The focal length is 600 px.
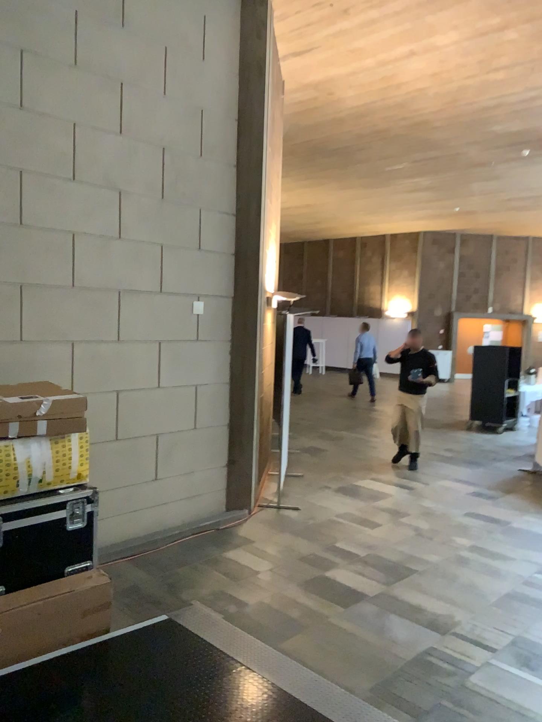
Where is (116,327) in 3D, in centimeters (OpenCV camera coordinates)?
(-123, -25, 474)

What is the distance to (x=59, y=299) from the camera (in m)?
4.40

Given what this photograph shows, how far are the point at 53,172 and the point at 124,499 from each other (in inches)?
101

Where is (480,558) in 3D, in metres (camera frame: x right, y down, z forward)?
(1.65, 1.59, 4.81)

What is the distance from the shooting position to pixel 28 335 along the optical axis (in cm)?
425

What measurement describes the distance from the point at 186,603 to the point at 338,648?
1052mm

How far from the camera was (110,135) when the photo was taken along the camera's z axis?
14.9 feet

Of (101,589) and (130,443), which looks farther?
(130,443)

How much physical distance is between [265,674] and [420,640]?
1.00 metres

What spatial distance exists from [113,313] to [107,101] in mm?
1564

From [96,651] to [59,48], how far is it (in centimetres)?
397

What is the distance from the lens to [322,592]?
414cm

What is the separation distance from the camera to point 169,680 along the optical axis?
3.09m

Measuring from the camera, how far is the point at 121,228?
4699 millimetres

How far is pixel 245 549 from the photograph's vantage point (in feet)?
15.8

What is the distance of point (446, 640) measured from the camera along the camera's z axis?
3.59 meters

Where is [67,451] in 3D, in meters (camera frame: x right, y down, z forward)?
(-1.22, 0.55, 3.60)

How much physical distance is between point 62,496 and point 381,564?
8.06 feet

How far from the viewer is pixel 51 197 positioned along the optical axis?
4281 millimetres
